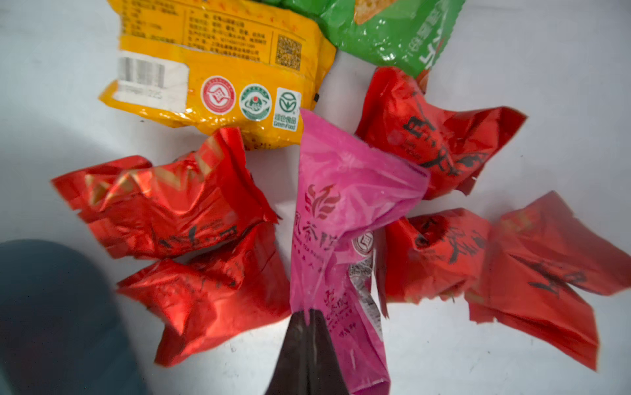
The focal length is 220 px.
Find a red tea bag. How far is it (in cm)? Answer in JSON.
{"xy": [213, 298], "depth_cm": 10.2}
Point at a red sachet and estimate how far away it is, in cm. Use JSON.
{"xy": [160, 211], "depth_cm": 9.6}
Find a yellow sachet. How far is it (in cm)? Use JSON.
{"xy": [220, 63], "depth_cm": 9.9}
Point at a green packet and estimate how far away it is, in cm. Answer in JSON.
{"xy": [402, 39], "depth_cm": 10.7}
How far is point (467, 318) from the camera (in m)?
0.153
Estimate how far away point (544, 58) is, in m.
0.138
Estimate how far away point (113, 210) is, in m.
0.094
